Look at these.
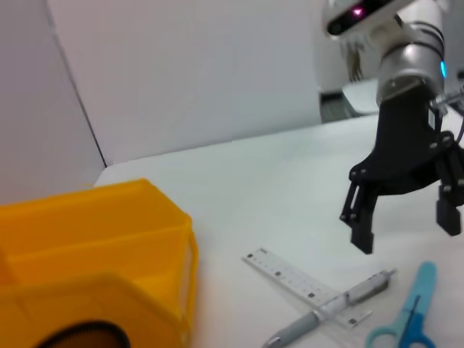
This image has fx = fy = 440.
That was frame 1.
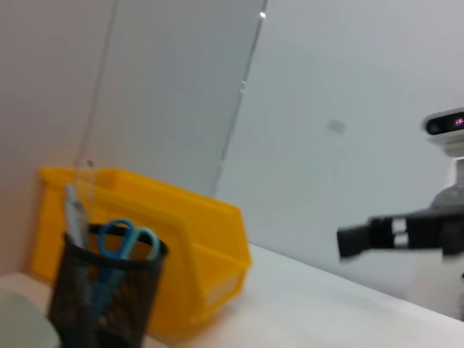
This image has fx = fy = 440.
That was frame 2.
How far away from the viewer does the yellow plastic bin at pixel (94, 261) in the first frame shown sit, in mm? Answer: 490 mm
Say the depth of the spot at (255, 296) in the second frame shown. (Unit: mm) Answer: 606 mm
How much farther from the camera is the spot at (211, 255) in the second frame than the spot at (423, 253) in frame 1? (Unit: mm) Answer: 85 mm
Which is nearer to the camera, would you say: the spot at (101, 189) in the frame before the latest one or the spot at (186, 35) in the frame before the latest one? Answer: the spot at (101, 189) in the frame before the latest one
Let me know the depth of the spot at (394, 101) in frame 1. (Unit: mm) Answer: 399 mm
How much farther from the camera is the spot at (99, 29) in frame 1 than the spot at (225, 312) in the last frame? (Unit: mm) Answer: 173 mm
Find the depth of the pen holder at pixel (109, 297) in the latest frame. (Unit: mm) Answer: 322 mm
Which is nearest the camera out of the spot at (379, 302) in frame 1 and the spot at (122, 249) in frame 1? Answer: the spot at (379, 302) in frame 1
